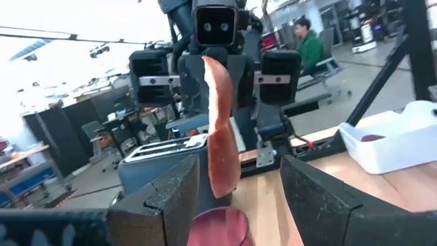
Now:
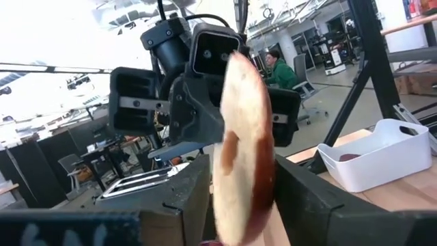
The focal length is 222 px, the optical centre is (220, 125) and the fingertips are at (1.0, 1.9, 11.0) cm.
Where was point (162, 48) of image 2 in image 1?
[179, 12]
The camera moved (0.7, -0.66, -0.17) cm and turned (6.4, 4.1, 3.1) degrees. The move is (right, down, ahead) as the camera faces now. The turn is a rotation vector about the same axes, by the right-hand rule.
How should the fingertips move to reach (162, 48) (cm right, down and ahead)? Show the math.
In image 1: (179, 12)
Lens distortion: small
Corrected for the turn = (179, 12) rotated by (-6.4, -4.1, -3.1) degrees = (159, 43)
Disparity in y = 43 − 48 = -5 px, too small to triangulate
Depth by eye ≈ 27.2 cm
Right of the camera = (x − centre x) × depth ÷ focal length = (162 − 220) × 27.2 ÷ 222 = -7.1 cm
Down from the camera = (y − centre y) × depth ÷ focal length = (48 − 125) × 27.2 ÷ 222 = -9.4 cm
Offset = (right, down, depth) − fingertips = (-7.1, -9.4, 27.2) − (1.0, 1.9, 11.0) = (-8.1, -11.3, 16.2) cm
Would the fingertips close on that exact spot? no
